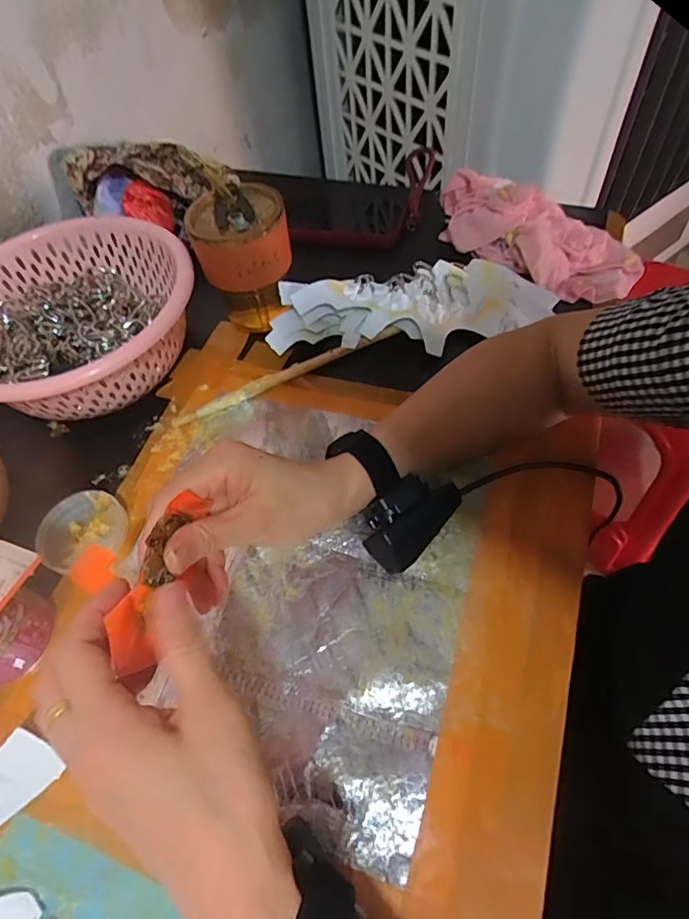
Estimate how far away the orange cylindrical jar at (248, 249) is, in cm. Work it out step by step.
Edge pixels: (243, 182), (242, 293)
Real span ~ 9.9 cm
Span in the image = sqrt((243 - 242)**2 + (293 - 182)**2) = 111 px
Focal length ~ 500 px
Distance from the camera = focal length * real span / span in the image = 500 * 9.9 / 111 = 44.6 cm
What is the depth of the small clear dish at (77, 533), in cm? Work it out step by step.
Edge pixels: (35, 550), (126, 511)
Real span ~ 7.6 cm
Span in the image = sqrt((126 - 35)**2 + (550 - 511)**2) = 99 px
Distance from the camera = focal length * real span / span in the image = 500 * 7.6 / 99 = 38.4 cm
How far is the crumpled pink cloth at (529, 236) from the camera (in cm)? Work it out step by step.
Edge pixels: (441, 192), (636, 283)
Real span ~ 21.7 cm
Span in the image = sqrt((636 - 441)**2 + (283 - 192)**2) = 215 px
Distance from the camera = focal length * real span / span in the image = 500 * 21.7 / 215 = 50.5 cm
